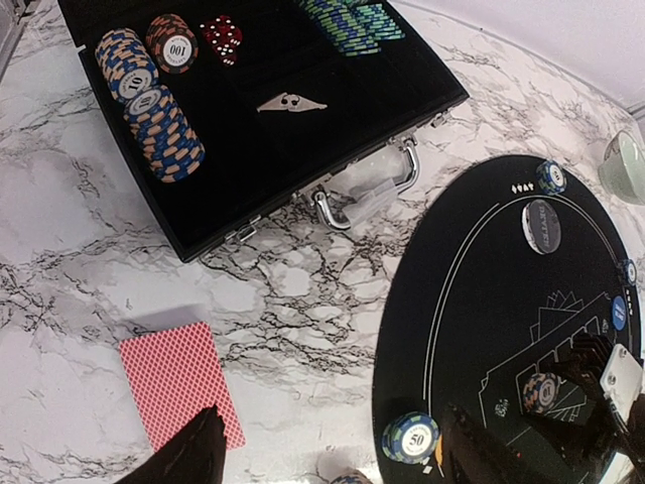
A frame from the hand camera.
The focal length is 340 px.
Operator: farther from camera: the marble near <302, 281> than the red-backed cards near <178, 381>? Yes or no?
Robot: Yes.
Operator: What is the distance between the point at <553, 88> and the red-backed cards near <178, 381>, measured point to point? Round it.
Robot: 0.61 meters.
Operator: What's the camera's distance to the point at <591, 452>? Round it.
Robot: 0.19 meters.
Operator: Is the point at <553, 88> farther from the camera than the point at <406, 374>, or is it the other way around?
Robot: The point at <553, 88>.
